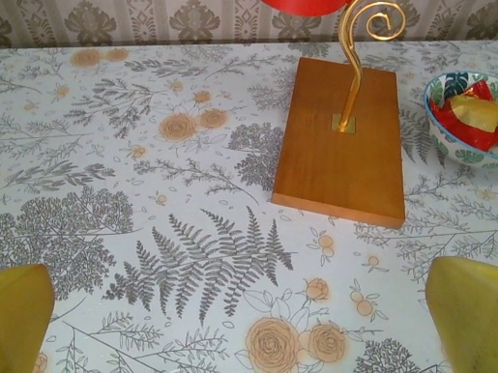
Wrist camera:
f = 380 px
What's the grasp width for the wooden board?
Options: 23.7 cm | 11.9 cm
11.9 cm
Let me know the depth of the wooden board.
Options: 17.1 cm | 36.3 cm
36.3 cm
